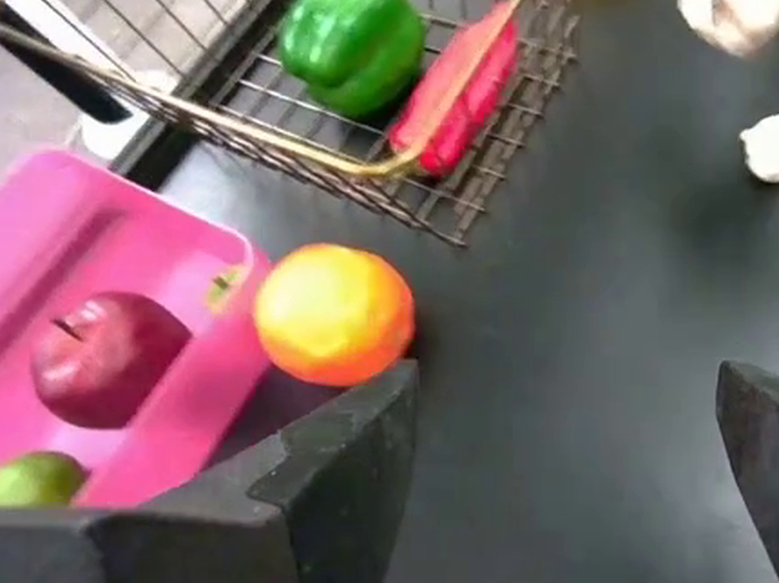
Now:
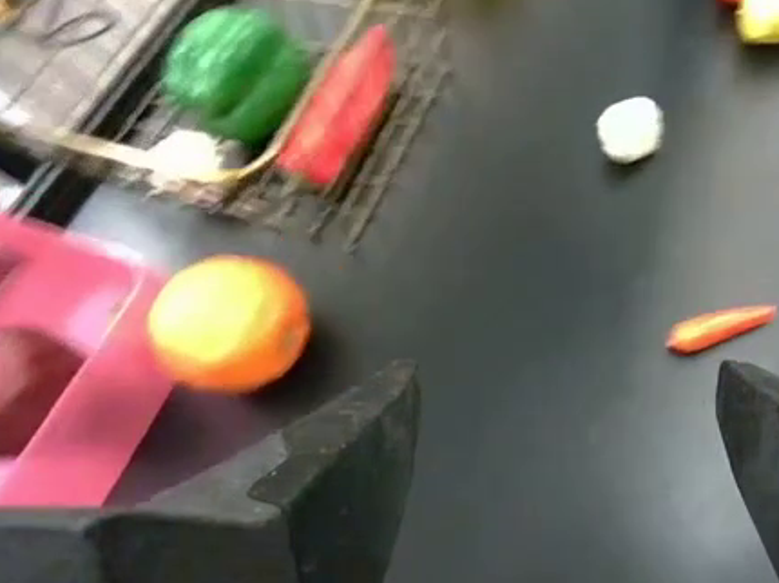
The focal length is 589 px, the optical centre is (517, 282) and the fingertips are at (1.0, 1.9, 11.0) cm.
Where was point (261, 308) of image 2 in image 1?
[372, 306]
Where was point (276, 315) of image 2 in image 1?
[385, 315]
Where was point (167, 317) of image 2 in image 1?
[276, 306]
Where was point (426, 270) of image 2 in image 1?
[540, 275]
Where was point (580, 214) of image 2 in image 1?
[712, 233]
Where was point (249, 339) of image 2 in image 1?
[357, 338]
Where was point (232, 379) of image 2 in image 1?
[336, 374]
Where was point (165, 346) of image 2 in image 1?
[272, 336]
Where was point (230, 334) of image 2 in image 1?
[339, 331]
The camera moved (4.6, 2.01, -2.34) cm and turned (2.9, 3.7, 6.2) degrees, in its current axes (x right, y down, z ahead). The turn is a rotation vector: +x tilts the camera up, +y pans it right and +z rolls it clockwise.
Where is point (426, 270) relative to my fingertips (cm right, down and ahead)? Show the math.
Same point in image 1: (540, 275)
Lens distortion: small
Corrected for the turn = (540, 275) rotated by (-2.9, -3.7, -6.2) degrees = (503, 304)
Shift in x = 503 - 426 = 77 px
Pixels from centre = 503 - 517 = -14 px
Depth = (focal length · move right - pixels from centre · move ahead) / shift = (589 · 4.6 - (-14) · (-2.34)) / 77 = (2709.4 - 32.76) / 77 = 2676.64 / 77 = 34.8 cm
Right of the camera = (x - centre x) · depth / focal length = (426 - 517) · 34.8 / 589 = -5.4 cm
Down from the camera = (y - centre y) · depth / focal length = (270 - 282) · 34.8 / 589 = -0.7 cm
From the fingertips = (right, down, depth) - fingertips = (-5.4, -0.7, 34.8) - (1.0, 1.9, 11.0) = (-6.4, -2.6, 23.8) cm
Would closing now pinch that exact spot? no
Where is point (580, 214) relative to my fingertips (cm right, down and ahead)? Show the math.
Same point in image 1: (712, 233)
Lens distortion: small
Corrected for the turn = (712, 233) rotated by (-2.9, -3.7, -6.2) degrees = (665, 245)
Shift in x = 665 - 580 = 85 px
Pixels from centre = 665 - 517 = 148 px
Depth = (focal length · move right - pixels from centre · move ahead) / shift = (589 · 4.6 - 148 · (-2.34)) / 85 = (2709.4 - (-346.32)) / 85 = 3055.72 / 85 = 35.9 cm
Right of the camera = (x - centre x) · depth / focal length = (580 - 517) · 35.9 / 589 = 3.8 cm
Down from the camera = (y - centre y) · depth / focal length = (214 - 282) · 35.9 / 589 = -4.1 cm
From the fingertips = (right, down, depth) - fingertips = (3.8, -4.1, 35.9) - (1.0, 1.9, 11.0) = (2.8, -6.0, 24.9) cm
Would closing now pinch that exact spot? no
